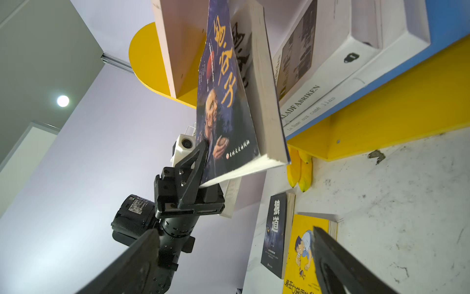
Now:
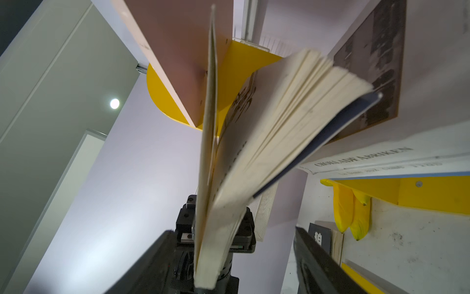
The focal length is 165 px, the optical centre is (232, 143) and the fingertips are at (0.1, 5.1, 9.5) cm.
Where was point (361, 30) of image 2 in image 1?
[297, 29]
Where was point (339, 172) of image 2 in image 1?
[287, 127]
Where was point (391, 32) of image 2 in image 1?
[310, 26]
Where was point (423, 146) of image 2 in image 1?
[323, 82]
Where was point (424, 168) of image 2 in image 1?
[329, 105]
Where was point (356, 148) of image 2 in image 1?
[292, 94]
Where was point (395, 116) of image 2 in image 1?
[310, 66]
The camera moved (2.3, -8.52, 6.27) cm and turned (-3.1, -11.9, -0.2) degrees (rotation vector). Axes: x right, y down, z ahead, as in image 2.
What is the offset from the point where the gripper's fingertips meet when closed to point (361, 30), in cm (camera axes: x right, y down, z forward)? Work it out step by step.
Match in image 1: (297, 29)
Lens distortion: small, but non-square pixels can throw off triangulation
Depth ~ 20.2 cm
Right of the camera ~ 15.9 cm
Down from the camera ~ -12.9 cm
Offset = (right, down, depth) - fingertips = (15.9, -12.9, 20.2) - (0.1, 5.1, 9.5) = (15.8, -18.0, 10.7) cm
If I closed now, would that point be between the fingertips? no
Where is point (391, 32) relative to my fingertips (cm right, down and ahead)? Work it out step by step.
Match in image 1: (310, 26)
Lens distortion: small, but non-square pixels can throw off triangulation
Depth ~ 15.3 cm
Right of the camera ~ 14.8 cm
Down from the camera ~ -9.6 cm
Offset = (right, down, depth) - fingertips = (14.8, -9.6, 15.3) - (0.1, 5.1, 9.5) = (14.7, -14.7, 5.8) cm
If I closed now, would that point be between the fingertips? no
